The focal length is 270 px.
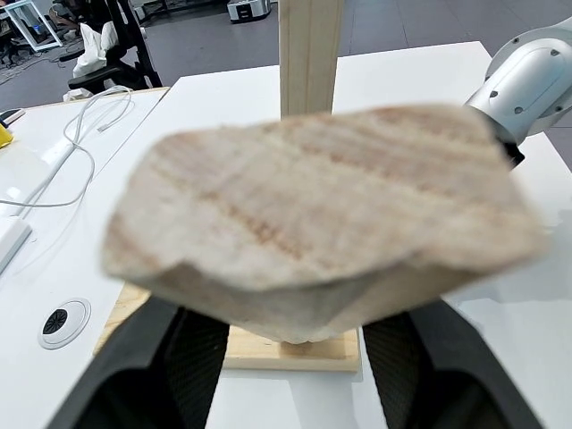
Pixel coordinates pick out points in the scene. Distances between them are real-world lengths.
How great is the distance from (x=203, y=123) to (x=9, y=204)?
1.202ft

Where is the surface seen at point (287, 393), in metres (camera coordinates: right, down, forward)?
(-0.004, 0.126, 0.216)

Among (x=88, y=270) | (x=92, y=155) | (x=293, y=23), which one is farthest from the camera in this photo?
(x=92, y=155)

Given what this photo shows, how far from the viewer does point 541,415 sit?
188mm

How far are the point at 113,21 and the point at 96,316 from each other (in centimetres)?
153.0

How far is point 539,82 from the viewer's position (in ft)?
0.56

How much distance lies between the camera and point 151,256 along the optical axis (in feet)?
0.14

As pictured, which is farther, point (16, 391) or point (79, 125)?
point (79, 125)

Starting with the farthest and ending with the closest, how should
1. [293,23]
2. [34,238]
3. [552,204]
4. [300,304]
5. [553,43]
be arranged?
[34,238]
[552,204]
[553,43]
[293,23]
[300,304]

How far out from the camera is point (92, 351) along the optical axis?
27.4 centimetres

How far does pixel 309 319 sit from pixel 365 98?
1.694ft

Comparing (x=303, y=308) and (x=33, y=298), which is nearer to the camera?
(x=303, y=308)

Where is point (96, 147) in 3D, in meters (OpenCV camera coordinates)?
(-0.393, -0.176, 0.547)

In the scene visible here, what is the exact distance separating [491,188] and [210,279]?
43 millimetres

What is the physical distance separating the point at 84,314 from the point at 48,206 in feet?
0.85

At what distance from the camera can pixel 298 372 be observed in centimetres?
22.2

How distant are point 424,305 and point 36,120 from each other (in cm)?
98.8

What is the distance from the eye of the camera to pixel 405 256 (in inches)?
1.48

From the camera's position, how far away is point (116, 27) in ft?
4.06

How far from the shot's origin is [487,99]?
0.19m

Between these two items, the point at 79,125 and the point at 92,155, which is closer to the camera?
the point at 92,155

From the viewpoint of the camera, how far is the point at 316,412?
0.21 meters

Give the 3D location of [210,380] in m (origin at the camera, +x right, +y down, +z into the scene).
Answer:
(-0.023, 0.040, 0.075)
